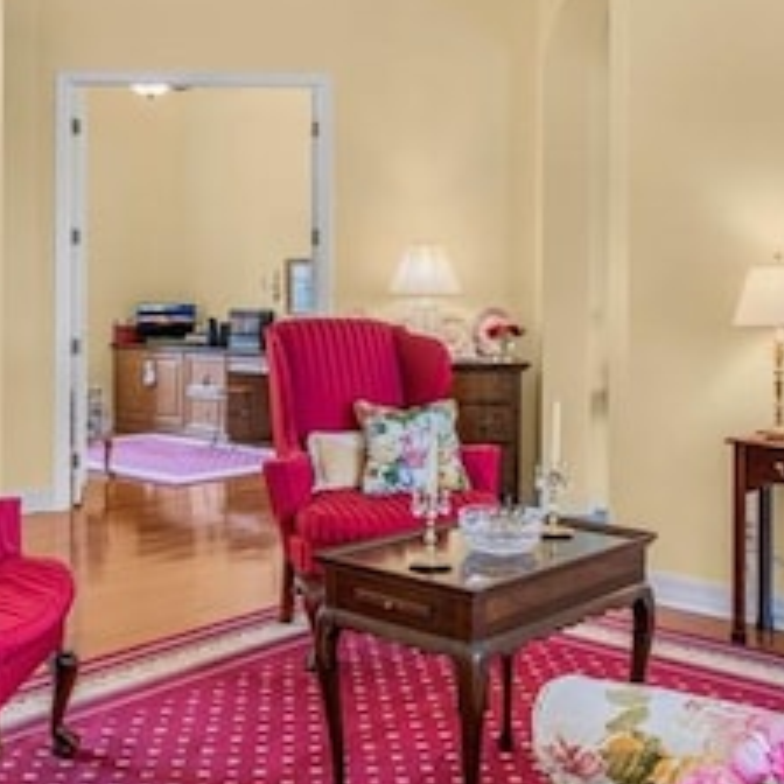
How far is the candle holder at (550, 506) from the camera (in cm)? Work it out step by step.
Edge pixels: (549, 464), (554, 539)
Actual span ~ 20.5 cm
Span in the image = sqrt((554 - 549)**2 + (539 - 464)**2) = 75 px
Focal length ~ 1150 px
Depth = focal length * actual span / span in the image = 1150 * 20.5 / 75 = 314.3 cm
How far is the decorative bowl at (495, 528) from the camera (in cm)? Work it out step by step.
Edge pixels: (459, 530), (542, 533)
Actual span ~ 20.9 cm
Span in the image = sqrt((542 - 459)**2 + (533 - 530)**2) = 83 px
Depth = focal length * actual span / span in the image = 1150 * 20.9 / 83 = 289.6 cm
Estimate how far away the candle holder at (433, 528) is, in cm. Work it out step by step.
Edge pixels: (432, 484), (430, 574)
Actual span ~ 24.2 cm
Span in the image = sqrt((432 - 430)**2 + (574 - 484)**2) = 90 px
Depth = focal length * actual span / span in the image = 1150 * 24.2 / 90 = 309.2 cm
